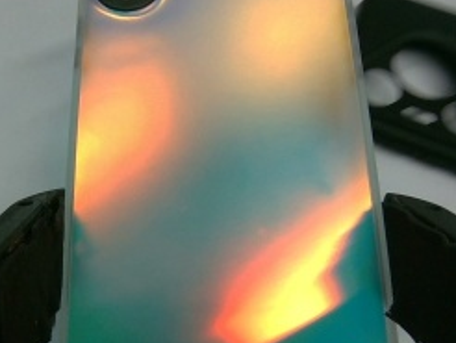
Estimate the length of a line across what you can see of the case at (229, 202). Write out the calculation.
Physical size ≈ 6.2 cm
Opposite edges: (71, 202), (379, 202)
Size in pixels = 379 - 71 = 308 px
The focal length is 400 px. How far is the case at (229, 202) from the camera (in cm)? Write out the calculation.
Distance = focal length * physical size / size in pixels = 400 * 6.2 / 308 = 8.1 cm
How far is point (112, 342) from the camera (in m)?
0.076
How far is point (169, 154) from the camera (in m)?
0.082
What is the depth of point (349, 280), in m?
0.077
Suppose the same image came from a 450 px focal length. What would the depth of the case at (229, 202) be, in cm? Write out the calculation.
Distance = focal length * physical size / size in pixels = 450 * 6.2 / 308 = 9.1 cm
